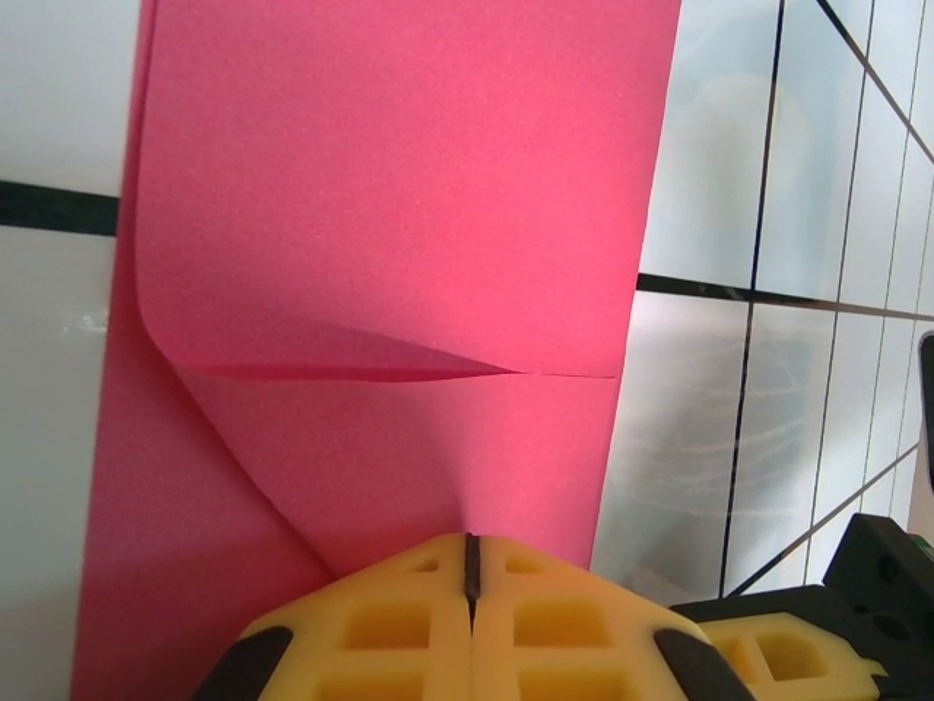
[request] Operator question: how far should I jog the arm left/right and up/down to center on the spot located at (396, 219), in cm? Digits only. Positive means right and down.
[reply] (-1.1, -5.3)
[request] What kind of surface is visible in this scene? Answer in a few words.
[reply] Glossy white tiles with dark grout
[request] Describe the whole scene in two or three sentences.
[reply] A pinkish-red, paper-like item with a flap and folds lies on a surface of glossy white tiles with dark grout lines. A yellow gripper with rectangular hollows reaches in from the bottom of the view, and black mechanical parts show at the lower right.
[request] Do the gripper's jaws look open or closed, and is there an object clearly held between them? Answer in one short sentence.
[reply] The jaws look closed, with no object clearly held between them.
